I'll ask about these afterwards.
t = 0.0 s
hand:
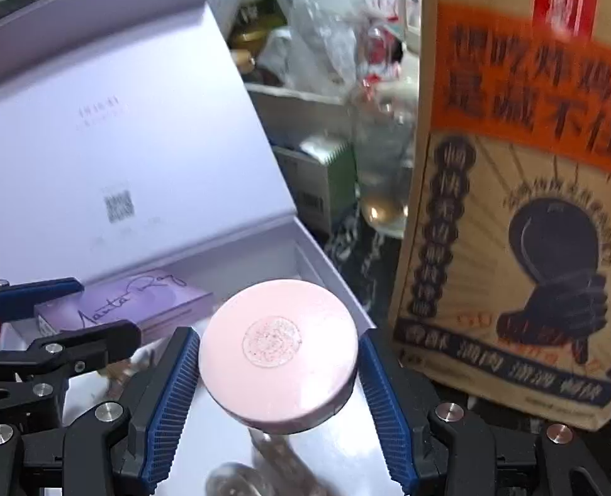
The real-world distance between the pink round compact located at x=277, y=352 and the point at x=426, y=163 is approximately 8.6 centimeters.
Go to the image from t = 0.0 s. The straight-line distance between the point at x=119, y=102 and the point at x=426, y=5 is 24.2 centimeters.
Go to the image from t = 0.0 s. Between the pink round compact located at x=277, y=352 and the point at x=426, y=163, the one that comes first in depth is the pink round compact located at x=277, y=352.
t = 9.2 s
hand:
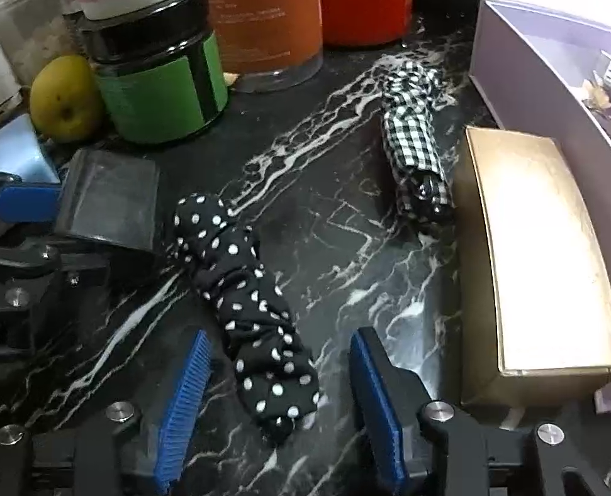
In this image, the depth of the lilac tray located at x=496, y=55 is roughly 18.9 centimeters.
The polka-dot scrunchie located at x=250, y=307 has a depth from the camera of 12.4 centimeters.
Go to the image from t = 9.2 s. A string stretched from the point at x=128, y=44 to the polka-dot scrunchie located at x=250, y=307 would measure 13.5 centimeters.
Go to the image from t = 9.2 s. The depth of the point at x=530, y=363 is 8.5 centimeters.
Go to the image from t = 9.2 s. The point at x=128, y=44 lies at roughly 15.1 centimeters from the camera.
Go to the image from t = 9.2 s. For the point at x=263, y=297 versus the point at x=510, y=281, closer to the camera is the point at x=510, y=281.
